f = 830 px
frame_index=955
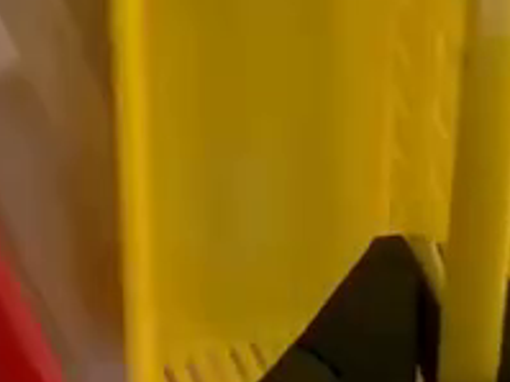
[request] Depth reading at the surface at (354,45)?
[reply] Around 257 millimetres
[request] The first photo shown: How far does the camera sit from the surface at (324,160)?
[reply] Around 264 millimetres
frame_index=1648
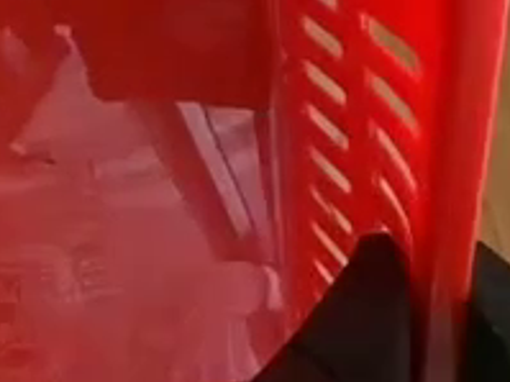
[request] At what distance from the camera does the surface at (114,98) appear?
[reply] Around 133 millimetres
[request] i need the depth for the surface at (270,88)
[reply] Around 134 millimetres
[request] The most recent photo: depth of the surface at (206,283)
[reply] Around 152 millimetres
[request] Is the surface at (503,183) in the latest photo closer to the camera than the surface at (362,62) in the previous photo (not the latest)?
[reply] Yes
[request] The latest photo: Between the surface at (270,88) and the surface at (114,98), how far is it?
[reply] Around 25 millimetres
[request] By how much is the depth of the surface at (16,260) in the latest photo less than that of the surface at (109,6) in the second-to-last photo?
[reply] 87 millimetres
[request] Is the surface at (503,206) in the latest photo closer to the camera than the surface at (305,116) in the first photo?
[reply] Yes
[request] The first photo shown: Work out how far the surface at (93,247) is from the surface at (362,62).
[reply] Around 99 millimetres
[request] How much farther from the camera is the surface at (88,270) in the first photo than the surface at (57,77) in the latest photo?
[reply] 124 millimetres
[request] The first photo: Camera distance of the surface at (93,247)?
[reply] Around 252 millimetres
